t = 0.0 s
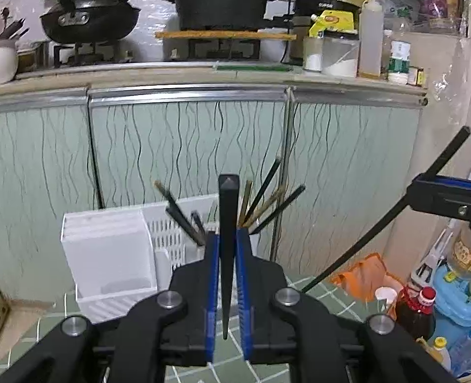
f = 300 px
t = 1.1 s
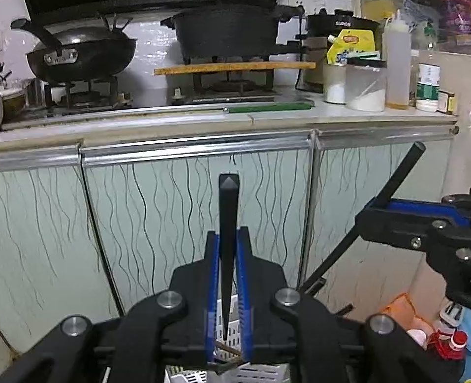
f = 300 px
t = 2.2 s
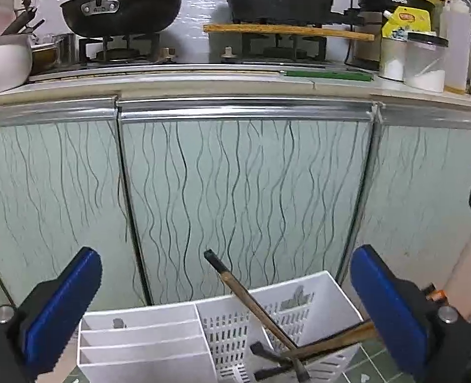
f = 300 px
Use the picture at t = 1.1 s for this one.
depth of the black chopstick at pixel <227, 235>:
11.0 cm
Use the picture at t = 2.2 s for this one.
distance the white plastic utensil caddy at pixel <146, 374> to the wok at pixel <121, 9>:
65.1 cm
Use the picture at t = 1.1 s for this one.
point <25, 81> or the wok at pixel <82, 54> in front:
the wok at pixel <82, 54>
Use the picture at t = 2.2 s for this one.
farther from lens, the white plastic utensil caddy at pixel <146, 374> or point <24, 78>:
point <24, 78>
